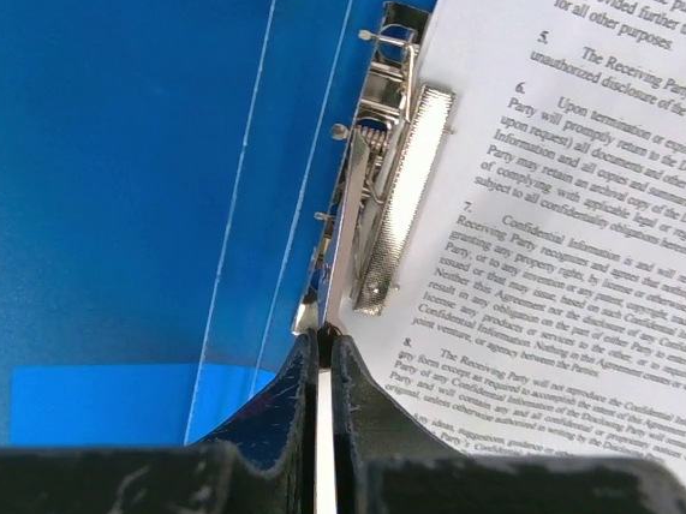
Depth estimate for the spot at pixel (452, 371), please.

About 17.3 centimeters

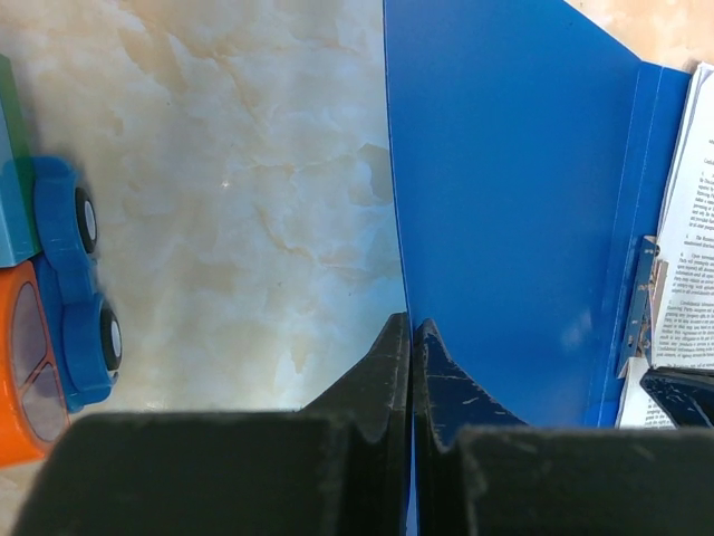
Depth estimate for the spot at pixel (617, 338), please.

About 31.1 centimeters

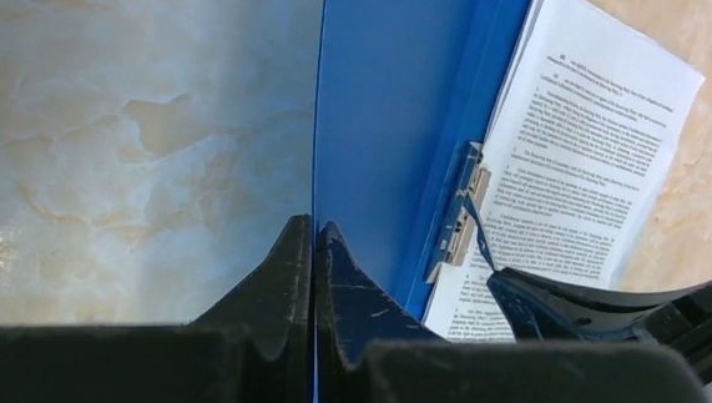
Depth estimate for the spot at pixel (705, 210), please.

About 56.8 centimeters

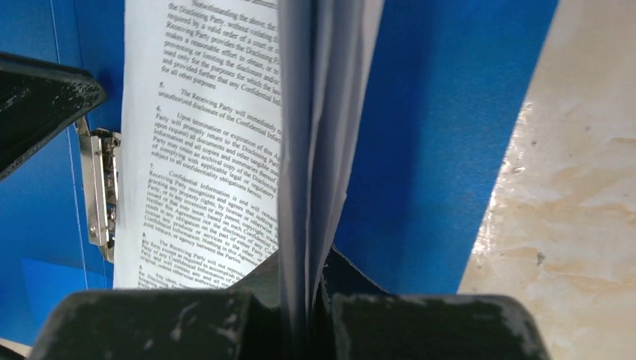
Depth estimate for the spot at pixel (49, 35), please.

About 19.5 centimeters

